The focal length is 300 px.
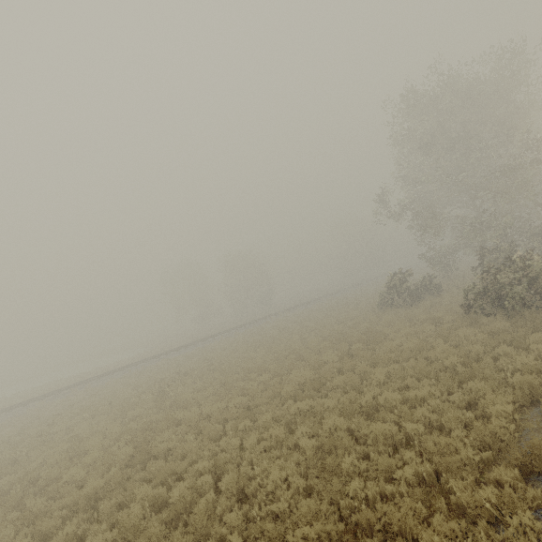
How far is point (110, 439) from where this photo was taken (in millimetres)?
12822

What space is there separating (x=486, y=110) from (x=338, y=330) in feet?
68.5

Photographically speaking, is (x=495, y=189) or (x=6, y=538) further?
(x=495, y=189)

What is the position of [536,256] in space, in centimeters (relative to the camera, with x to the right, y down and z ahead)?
(1216, -62, 1327)

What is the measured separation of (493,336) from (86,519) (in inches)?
601

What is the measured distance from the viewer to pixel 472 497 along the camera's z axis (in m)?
4.68

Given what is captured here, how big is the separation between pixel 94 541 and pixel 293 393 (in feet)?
23.7

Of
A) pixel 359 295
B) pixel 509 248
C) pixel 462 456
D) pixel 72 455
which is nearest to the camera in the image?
pixel 462 456

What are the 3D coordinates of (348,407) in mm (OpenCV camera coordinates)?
(2445, 4316, 9171)

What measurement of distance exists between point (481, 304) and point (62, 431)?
22.3m

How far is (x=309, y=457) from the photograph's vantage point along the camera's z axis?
7.38 m

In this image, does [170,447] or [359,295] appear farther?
[359,295]

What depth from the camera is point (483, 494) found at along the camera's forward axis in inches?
180

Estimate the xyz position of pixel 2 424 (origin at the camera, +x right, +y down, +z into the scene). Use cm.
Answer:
(-1800, 1038, 2047)

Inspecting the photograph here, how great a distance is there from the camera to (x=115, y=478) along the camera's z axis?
892cm

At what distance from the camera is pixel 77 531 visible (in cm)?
760

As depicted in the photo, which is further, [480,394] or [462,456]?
[480,394]

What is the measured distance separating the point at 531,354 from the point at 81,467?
51.5 feet

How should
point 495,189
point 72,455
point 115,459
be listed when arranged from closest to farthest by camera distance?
1. point 115,459
2. point 72,455
3. point 495,189

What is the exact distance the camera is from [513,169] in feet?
67.0

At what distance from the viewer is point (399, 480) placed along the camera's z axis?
19.6ft
